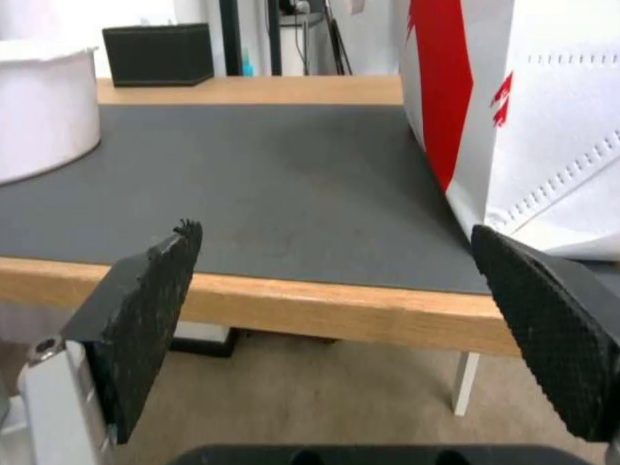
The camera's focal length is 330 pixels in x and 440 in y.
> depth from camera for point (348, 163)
It's 36.2 centimeters away.
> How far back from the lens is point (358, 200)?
I'd say 29.7 centimeters.
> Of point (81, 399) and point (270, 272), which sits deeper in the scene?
Point (270, 272) is the more distant one.
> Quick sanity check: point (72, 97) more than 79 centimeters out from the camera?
No
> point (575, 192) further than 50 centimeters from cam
No
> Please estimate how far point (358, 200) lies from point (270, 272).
Estimated: 10.9 centimeters.
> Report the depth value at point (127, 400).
That's 7.8 centimeters.
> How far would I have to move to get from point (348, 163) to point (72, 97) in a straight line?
approx 31.1 centimeters
